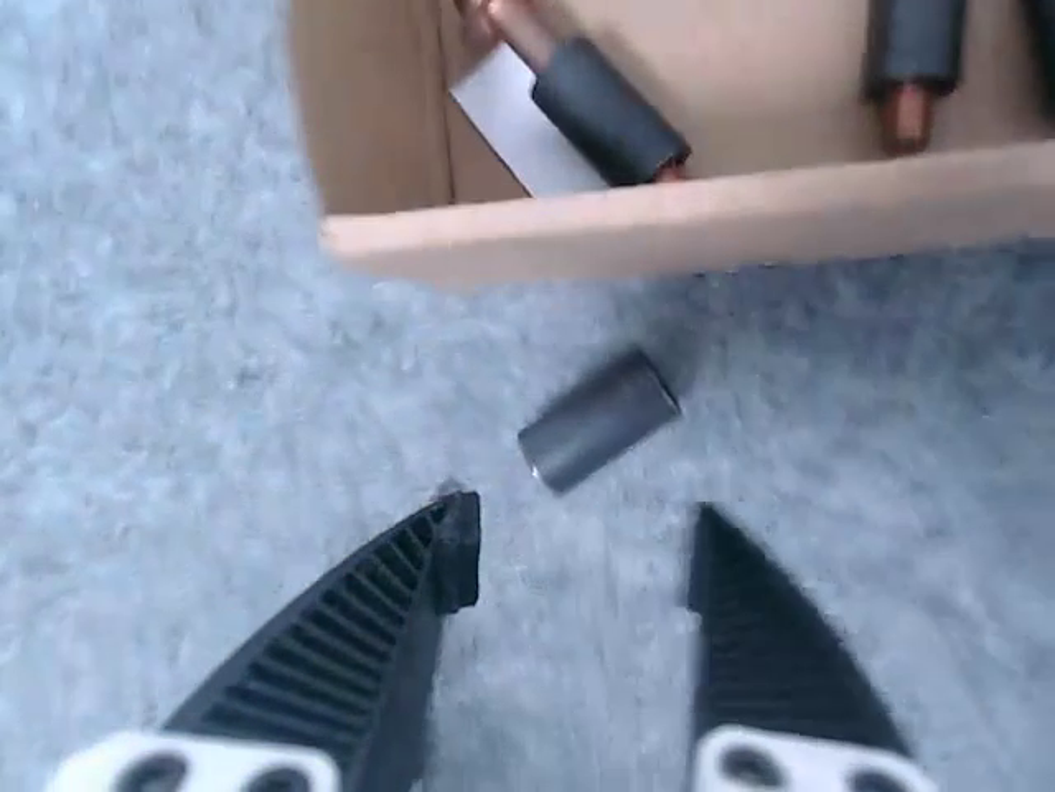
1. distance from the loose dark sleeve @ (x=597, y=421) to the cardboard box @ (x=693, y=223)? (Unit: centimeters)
6.1
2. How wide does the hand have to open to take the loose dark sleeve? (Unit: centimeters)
1.8
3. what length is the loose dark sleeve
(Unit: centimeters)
3.5
